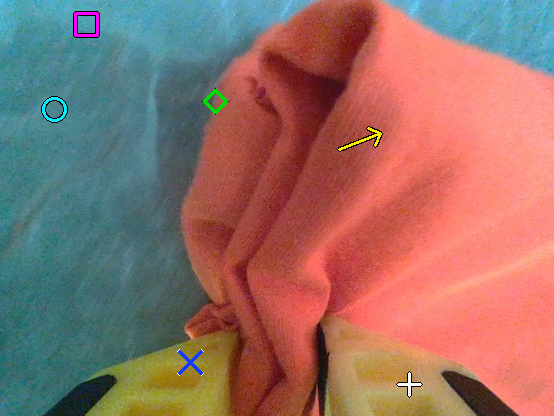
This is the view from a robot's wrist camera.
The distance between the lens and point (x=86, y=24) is 6.1 centimetres.
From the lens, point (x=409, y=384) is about 6.0 centimetres away.
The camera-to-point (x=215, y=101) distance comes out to 7.6 centimetres.
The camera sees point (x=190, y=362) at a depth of 7.0 centimetres.
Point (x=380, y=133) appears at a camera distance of 7.8 centimetres.
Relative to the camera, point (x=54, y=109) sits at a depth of 6.2 centimetres.
